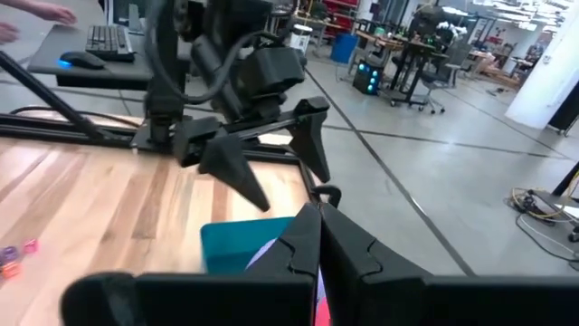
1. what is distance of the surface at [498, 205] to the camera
Roughly 264.4 centimetres.
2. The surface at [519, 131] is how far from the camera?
Depth: 482.2 centimetres.
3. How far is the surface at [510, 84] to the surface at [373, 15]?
About 285.5 centimetres.
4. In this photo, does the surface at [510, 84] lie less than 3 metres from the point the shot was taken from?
No.
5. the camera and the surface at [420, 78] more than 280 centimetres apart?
Yes.
